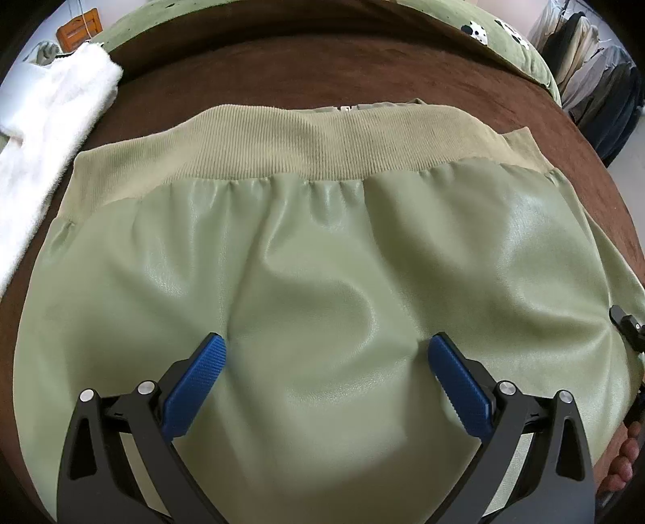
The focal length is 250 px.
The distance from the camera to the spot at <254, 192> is 4.8 inches.
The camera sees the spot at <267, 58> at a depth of 9.5 inches.
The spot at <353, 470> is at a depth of 3.3 inches.
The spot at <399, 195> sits 4.9 inches from the camera.
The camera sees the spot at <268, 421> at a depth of 3.5 inches.
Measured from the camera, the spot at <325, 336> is 4.0 inches away.
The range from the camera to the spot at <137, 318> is 3.8 inches.
